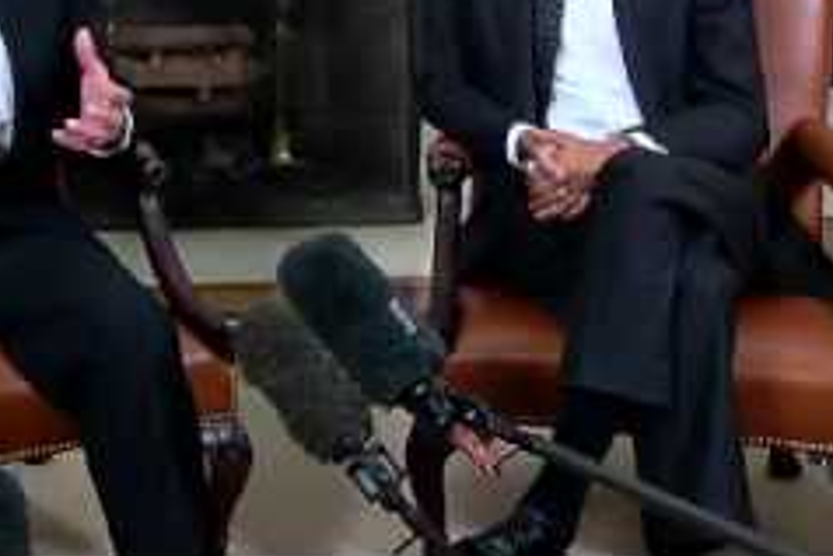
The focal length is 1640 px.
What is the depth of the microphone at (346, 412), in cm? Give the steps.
Edge pixels: (243, 311), (436, 552)
True span parallel to the image plane ~ 16.0 cm
Span in pixels = sqrt((436 - 243)**2 + (552 - 311)**2) = 309 px
Depth = focal length * true span / span in pixels = 1640 * 16.0 / 309 = 84.9 cm
